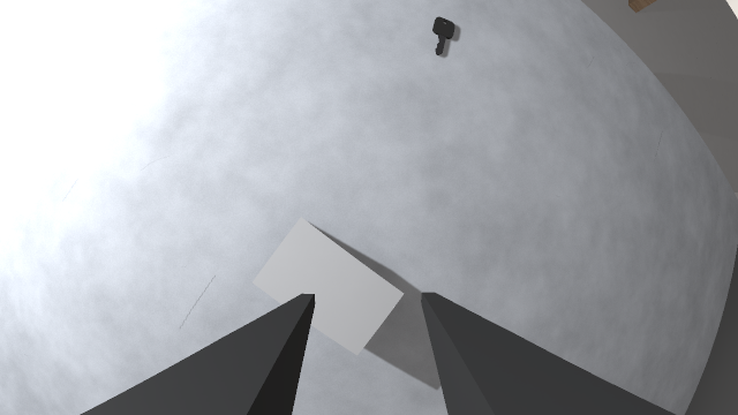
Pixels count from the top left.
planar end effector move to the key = 6 cm to the right / 16 cm up
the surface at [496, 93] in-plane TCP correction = 11 cm to the right / 11 cm up
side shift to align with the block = 2 cm to the left
